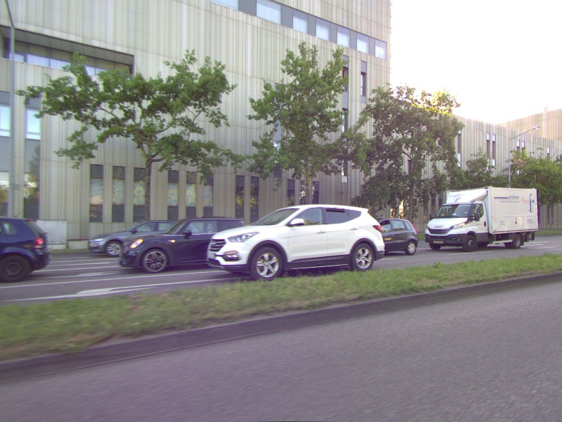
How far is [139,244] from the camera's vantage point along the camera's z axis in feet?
29.3

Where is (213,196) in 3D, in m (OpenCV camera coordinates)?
(-5.17, -1.12, 26.98)

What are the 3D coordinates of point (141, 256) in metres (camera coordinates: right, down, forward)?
(-3.54, 1.11, 8.92)

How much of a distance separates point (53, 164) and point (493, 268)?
951 inches

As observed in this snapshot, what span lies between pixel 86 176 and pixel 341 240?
2043 cm

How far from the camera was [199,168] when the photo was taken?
21.6m

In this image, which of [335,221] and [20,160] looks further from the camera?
[20,160]

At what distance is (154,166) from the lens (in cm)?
2492

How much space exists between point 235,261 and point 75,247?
11961 mm

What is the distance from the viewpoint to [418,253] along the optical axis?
1262 cm

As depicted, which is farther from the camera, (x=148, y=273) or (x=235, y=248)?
(x=148, y=273)

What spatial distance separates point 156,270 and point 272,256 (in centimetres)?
334

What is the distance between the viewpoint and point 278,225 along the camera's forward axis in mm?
7534

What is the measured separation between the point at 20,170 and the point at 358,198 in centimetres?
2358

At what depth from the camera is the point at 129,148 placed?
79.3ft

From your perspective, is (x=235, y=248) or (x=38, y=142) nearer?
(x=235, y=248)

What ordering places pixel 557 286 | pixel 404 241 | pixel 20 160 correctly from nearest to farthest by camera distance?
pixel 557 286, pixel 404 241, pixel 20 160

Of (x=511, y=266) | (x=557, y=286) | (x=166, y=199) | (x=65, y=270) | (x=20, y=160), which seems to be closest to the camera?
(x=557, y=286)

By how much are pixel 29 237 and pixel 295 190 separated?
2359cm

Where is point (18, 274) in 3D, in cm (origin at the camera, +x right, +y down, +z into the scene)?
(-584, 135, 791)

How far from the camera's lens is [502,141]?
46.5 meters

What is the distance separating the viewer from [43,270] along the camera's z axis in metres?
8.91

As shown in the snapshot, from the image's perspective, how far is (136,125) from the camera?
1879 centimetres
